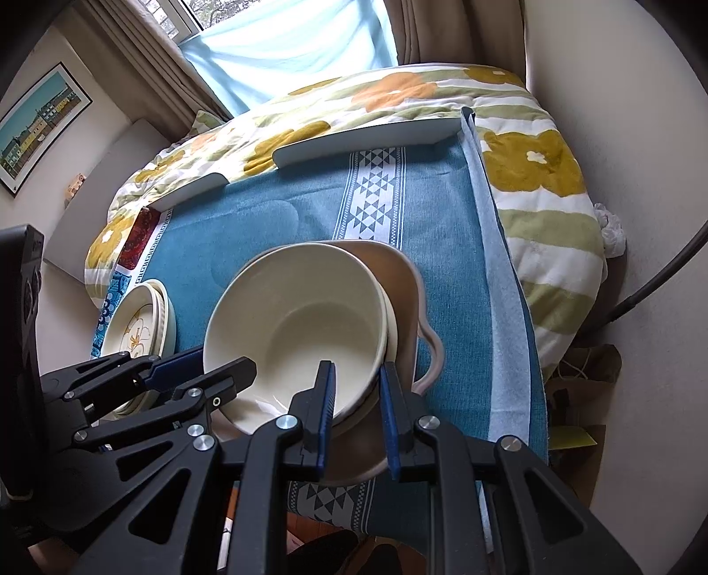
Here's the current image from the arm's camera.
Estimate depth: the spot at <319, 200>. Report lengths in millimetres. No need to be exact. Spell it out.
Two hundred eighty-one millimetres

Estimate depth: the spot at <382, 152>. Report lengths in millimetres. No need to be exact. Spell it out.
Two hundred eighty-one millimetres

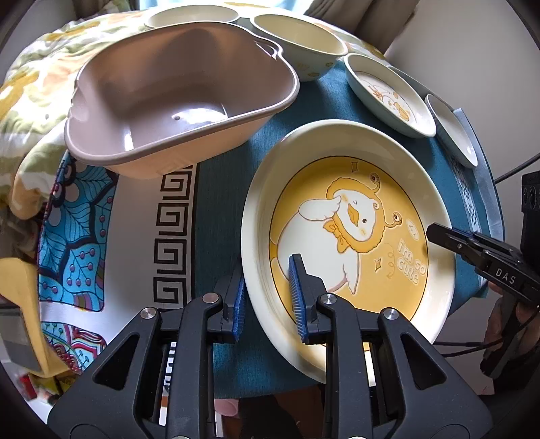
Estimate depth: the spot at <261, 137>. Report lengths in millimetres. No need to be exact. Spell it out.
One hundred sixty millimetres

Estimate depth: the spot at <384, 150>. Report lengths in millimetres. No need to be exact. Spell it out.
One hundred fifty-six millimetres

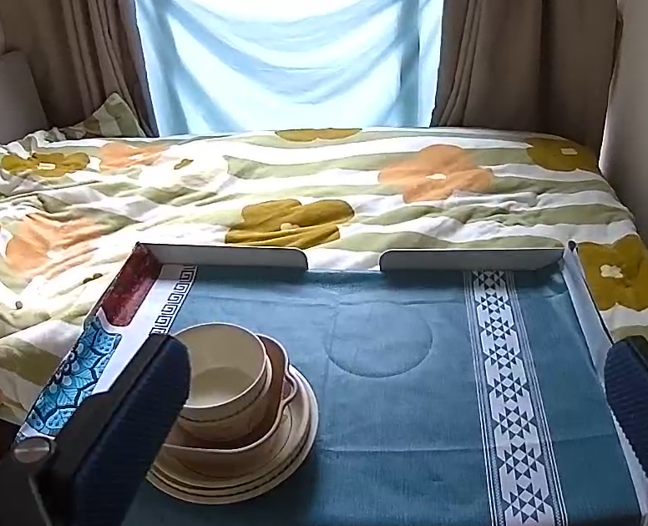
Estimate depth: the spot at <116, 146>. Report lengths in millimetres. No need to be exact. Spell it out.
One thousand five hundred nine millimetres

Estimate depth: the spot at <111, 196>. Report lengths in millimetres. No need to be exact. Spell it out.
One thousand two hundred thirty-six millimetres

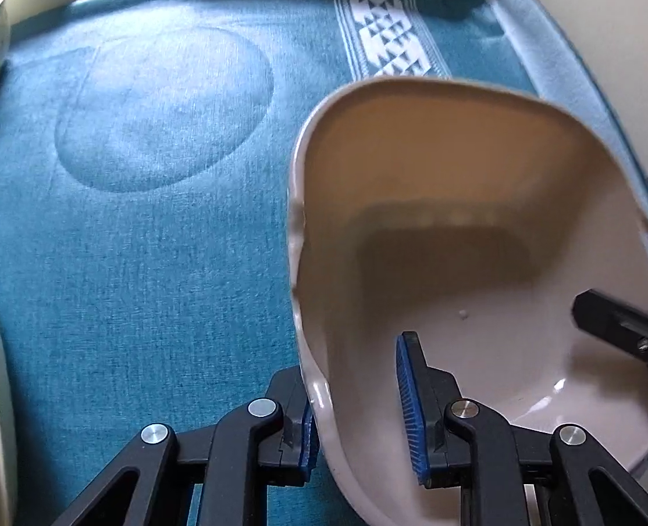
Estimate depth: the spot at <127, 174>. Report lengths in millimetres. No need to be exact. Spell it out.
One hundred forty millimetres

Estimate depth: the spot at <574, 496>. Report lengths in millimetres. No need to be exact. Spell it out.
Forty-two millimetres

